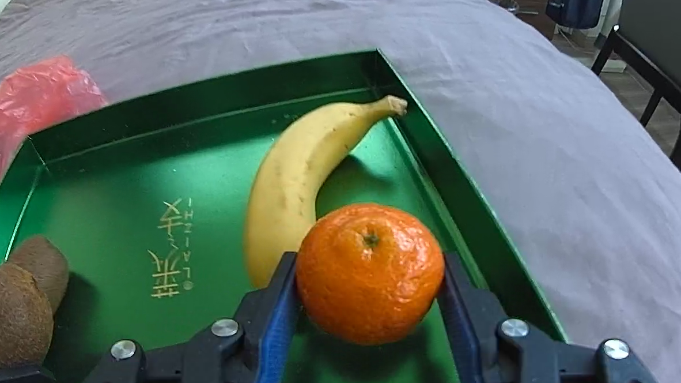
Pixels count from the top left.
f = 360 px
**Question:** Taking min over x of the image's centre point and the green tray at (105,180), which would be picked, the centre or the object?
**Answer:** the object

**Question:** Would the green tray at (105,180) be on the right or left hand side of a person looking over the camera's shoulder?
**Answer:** left

